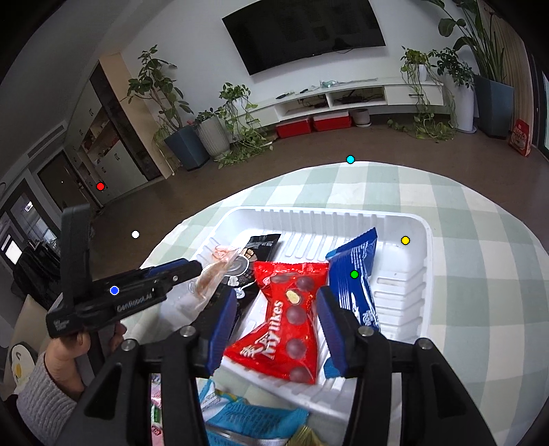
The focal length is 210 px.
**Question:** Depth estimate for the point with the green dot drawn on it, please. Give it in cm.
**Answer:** 15.4 centimetres.

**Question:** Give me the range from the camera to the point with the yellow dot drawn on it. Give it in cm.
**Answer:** 18.3 centimetres.

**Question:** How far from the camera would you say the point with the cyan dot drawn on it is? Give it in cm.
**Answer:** 127.8 centimetres.

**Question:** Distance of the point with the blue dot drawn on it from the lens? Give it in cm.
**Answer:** 13.0 centimetres.

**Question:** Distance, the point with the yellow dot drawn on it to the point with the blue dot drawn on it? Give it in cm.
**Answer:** 27.1 centimetres.

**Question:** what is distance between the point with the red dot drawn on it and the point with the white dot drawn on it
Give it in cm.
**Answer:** 325.3 centimetres.

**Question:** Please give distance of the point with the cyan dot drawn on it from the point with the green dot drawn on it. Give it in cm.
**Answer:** 133.5 centimetres.

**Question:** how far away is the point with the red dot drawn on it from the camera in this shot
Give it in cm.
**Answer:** 343.6 centimetres.

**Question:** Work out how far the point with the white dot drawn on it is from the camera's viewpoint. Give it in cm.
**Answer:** 182.6 centimetres.

